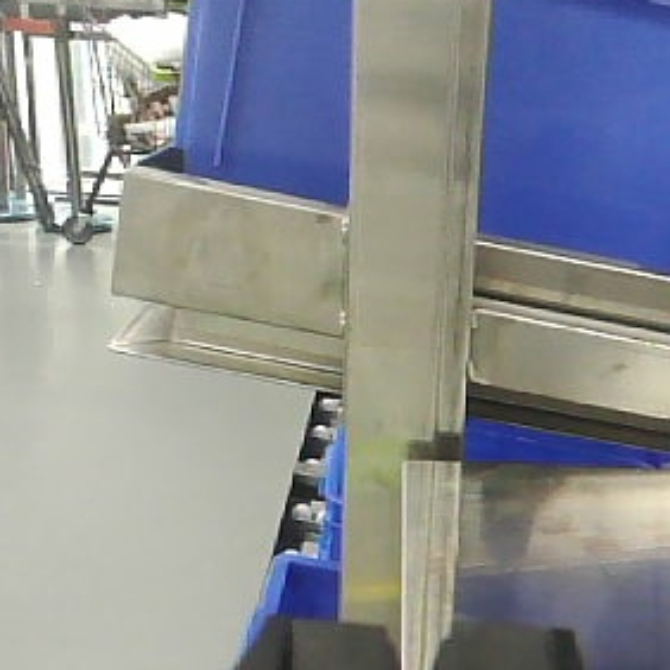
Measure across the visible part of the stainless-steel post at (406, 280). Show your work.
Physical span ≈ 5.8 cm
Edges: (349, 279), (470, 283)
Apparent span = √((470 - 349)² + (283 - 279)²) = 121 px
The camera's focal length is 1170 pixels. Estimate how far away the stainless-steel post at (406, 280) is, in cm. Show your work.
Distance = focal length × physical span / apparent span = 1170 × 5.8 / 121 = 56.1 cm
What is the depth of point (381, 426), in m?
0.588
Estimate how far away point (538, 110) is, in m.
0.677
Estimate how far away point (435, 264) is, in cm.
56.0
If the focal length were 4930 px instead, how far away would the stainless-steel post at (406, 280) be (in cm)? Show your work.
Distance = focal length × physical span / apparent span = 4930 × 5.8 / 121 = 236.3 cm
